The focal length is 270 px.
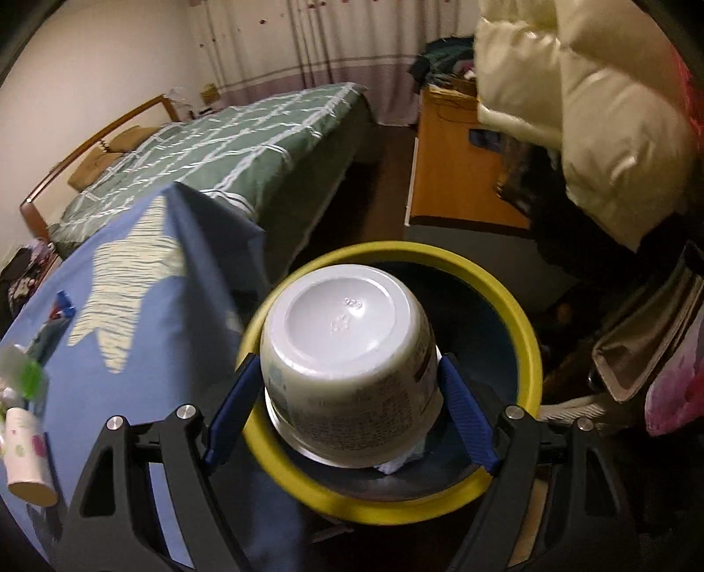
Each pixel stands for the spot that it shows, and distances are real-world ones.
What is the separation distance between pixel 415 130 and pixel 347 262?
2.638 metres

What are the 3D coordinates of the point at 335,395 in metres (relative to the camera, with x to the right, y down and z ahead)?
(-0.005, 0.037, 0.088)

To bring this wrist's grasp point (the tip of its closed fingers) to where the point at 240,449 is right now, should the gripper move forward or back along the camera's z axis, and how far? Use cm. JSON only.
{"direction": "forward", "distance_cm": 2.6}

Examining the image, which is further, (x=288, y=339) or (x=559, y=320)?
(x=559, y=320)

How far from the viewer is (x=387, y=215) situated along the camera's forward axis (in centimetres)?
148.0

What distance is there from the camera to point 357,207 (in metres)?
1.556

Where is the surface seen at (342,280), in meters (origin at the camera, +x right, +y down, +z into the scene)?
(-0.003, -0.003, 0.116)

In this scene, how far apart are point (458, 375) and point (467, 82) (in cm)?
168.2

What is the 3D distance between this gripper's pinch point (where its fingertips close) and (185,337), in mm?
130

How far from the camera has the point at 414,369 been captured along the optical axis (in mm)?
96

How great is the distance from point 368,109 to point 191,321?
6.516 feet

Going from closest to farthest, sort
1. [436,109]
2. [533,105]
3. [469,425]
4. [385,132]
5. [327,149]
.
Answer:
1. [469,425]
2. [533,105]
3. [436,109]
4. [327,149]
5. [385,132]

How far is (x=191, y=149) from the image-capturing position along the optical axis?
44.27 inches

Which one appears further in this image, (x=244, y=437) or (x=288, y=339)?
(x=244, y=437)

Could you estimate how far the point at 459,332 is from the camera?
26.3 cm

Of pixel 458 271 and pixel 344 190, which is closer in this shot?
pixel 458 271

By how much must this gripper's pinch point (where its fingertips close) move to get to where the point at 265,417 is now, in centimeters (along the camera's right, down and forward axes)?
(-6.2, 5.8, 4.5)

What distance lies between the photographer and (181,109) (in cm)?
211.4

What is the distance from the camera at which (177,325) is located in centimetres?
17.3

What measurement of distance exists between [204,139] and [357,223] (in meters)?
1.027

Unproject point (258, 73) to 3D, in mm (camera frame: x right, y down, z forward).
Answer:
(-980, -2310, 2101)

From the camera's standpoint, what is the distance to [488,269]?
50.4 centimetres

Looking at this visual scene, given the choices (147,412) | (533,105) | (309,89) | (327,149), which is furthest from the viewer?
(309,89)

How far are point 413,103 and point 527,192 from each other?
233.0 cm

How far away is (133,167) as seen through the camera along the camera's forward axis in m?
1.290

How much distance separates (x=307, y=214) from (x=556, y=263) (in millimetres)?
895

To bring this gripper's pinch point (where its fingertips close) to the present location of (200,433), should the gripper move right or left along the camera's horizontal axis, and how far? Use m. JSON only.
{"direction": "left", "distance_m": 0.048}
